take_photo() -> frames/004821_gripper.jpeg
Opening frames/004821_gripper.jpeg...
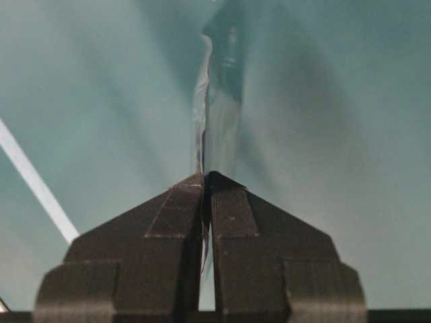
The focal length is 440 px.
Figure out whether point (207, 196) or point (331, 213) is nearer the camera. Point (207, 196)
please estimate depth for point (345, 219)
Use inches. About 13.7 in
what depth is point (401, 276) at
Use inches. About 14.1 in
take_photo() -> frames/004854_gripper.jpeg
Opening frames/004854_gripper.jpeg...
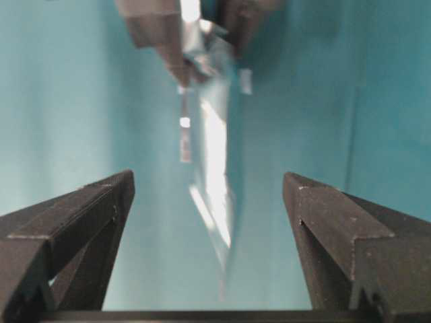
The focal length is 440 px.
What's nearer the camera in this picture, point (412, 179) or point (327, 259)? Point (327, 259)
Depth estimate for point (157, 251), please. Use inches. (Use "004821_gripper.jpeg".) About 3.4 in
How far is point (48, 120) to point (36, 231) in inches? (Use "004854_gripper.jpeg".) About 9.5 in
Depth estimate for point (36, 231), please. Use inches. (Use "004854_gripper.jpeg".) About 3.8 in
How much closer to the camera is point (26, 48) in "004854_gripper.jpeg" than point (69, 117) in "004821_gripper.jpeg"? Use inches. 2.0 in
